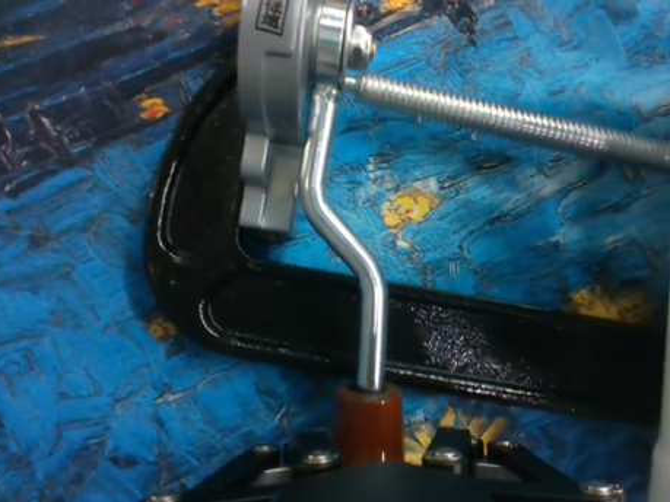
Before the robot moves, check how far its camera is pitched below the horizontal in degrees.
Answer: ~85°
